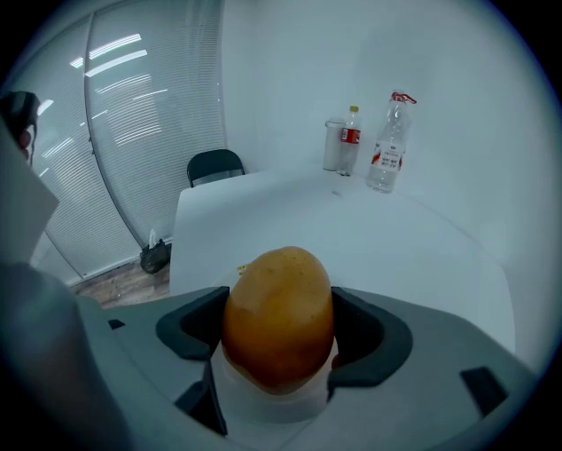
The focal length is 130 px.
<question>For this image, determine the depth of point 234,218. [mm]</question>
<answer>~246 millimeters</answer>
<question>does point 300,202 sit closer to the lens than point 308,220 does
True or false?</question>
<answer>False</answer>
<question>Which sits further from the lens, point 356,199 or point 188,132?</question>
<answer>Point 188,132</answer>
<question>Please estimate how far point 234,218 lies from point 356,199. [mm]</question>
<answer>~296 millimeters</answer>
